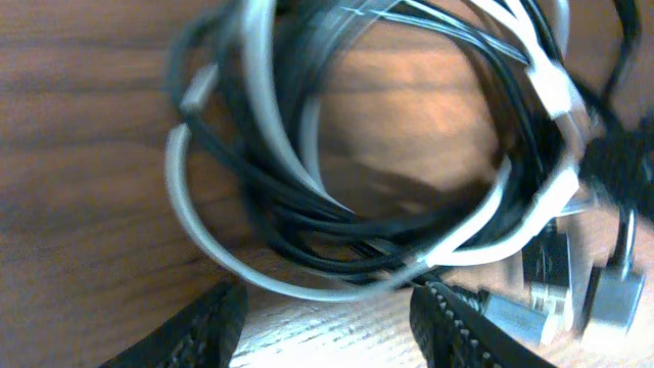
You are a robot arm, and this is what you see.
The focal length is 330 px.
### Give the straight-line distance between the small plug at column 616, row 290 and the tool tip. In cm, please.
Approximately 10.9 cm.

